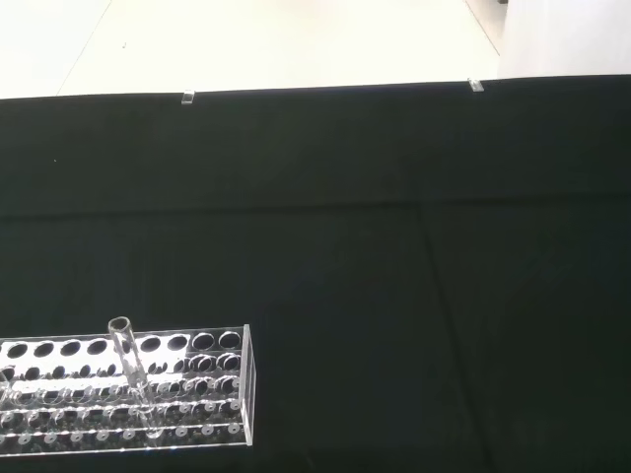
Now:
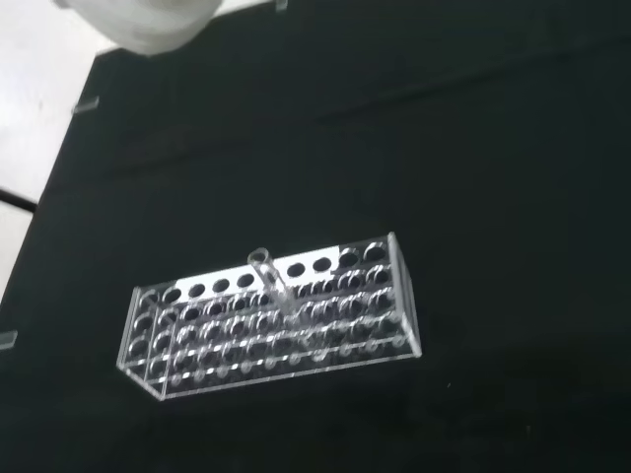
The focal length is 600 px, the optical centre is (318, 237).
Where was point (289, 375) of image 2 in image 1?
[119, 450]
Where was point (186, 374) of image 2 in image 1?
[11, 435]
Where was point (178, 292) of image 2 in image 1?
[25, 348]
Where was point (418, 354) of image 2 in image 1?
[249, 443]
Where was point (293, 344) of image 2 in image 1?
[130, 418]
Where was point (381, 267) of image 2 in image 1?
[231, 354]
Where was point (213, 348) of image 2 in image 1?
[47, 411]
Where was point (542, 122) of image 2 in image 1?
[391, 254]
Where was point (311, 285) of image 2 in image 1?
[162, 360]
